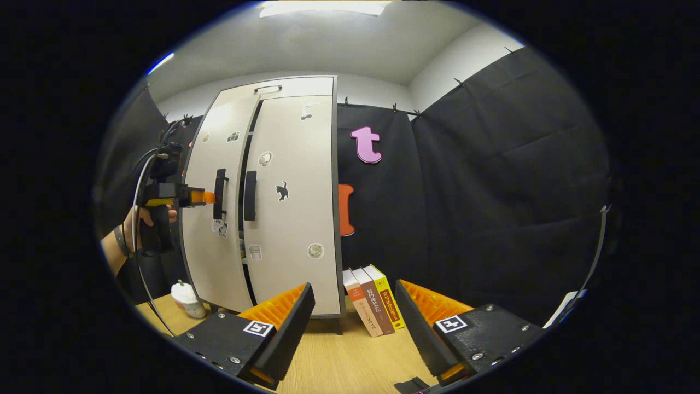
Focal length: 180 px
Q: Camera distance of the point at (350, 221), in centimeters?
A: Around 93.6 centimeters.
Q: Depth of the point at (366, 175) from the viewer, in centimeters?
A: Looks like 99.3 centimeters.
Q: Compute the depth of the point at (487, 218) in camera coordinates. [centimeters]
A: Depth: 62.3 centimeters.
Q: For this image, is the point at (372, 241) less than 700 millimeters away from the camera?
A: nope
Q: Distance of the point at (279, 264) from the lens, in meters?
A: 0.417 meters or so.
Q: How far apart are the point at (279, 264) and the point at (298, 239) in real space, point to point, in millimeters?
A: Around 100 millimeters.
